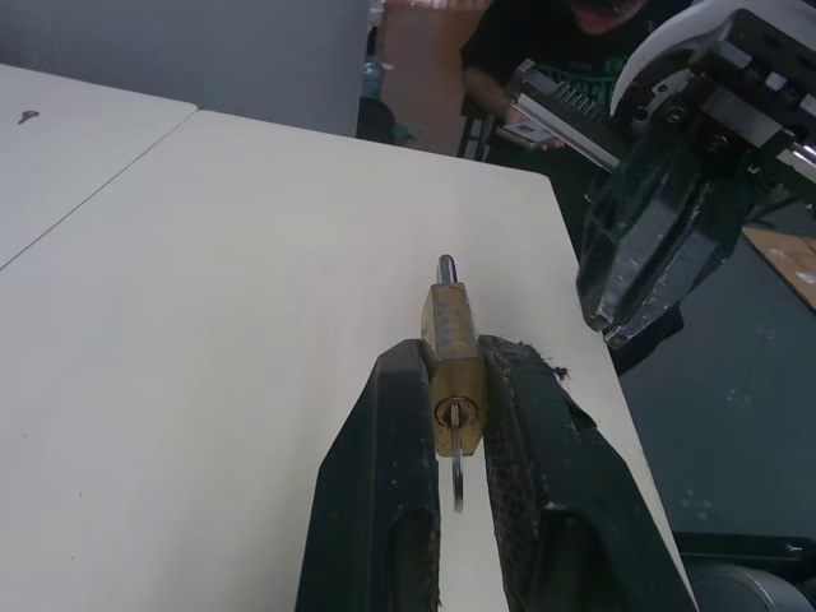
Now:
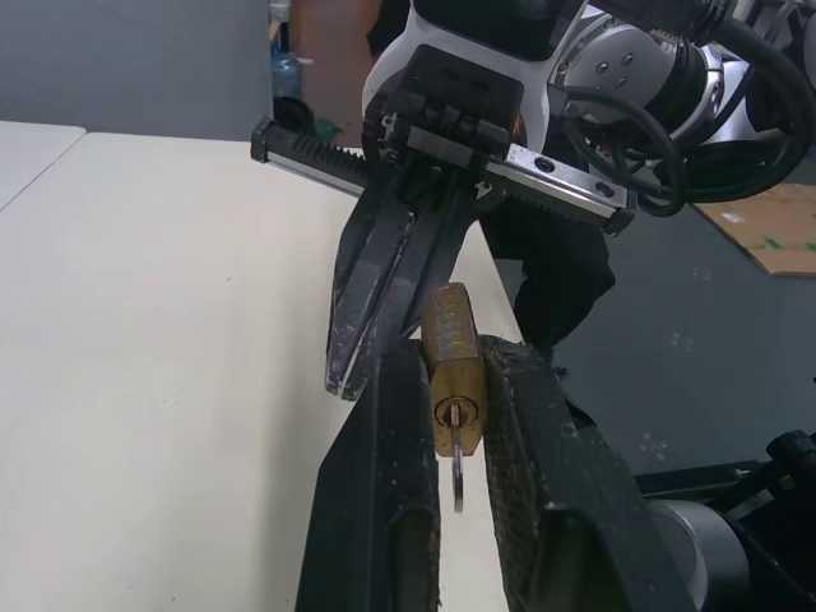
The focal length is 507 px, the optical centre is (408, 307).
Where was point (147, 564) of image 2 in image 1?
[239, 543]
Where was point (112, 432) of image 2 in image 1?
[210, 405]
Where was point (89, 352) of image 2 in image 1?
[192, 322]
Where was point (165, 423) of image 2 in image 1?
[261, 404]
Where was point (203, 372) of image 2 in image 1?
[299, 359]
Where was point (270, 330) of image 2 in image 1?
[366, 326]
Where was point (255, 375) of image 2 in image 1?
[350, 369]
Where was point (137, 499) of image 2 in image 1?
[231, 475]
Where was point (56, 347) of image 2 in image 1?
[161, 312]
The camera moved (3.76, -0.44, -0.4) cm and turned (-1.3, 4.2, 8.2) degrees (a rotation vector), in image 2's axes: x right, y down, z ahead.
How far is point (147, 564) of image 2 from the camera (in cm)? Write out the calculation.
In image 1: (239, 543)
Lens distortion: small
Corrected for the turn = (239, 543) rotated by (1.3, -4.2, -8.2) degrees = (234, 559)
Disparity in x = 234 - 147 = 87 px
Pixels from centre = 234 - 408 = -174 px
Depth = (focal length × move right - pixels from centre × move ahead) / disparity = (507 × 3.76 - (-174) × (-0.4)) / 87 = (1906.32 - 69.6) / 87 = 1836.72 / 87 = 21.1 cm
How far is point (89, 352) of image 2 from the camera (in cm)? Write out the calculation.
In image 1: (192, 322)
Lens distortion: small
Corrected for the turn = (192, 322) rotated by (1.3, -4.2, -8.2) degrees = (151, 345)
Disparity in x = 151 - 89 = 62 px
Pixels from centre = 151 - 408 = -257 px
Depth = (focal length × move right - pixels from centre × move ahead) / disparity = (507 × 3.76 - (-257) × (-0.4)) / 62 = (1906.32 - 102.8) / 62 = 1803.52 / 62 = 29.1 cm
